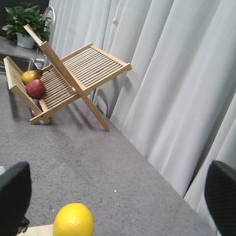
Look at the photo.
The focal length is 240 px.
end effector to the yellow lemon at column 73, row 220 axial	0.188 meters
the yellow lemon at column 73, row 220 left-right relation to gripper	Left
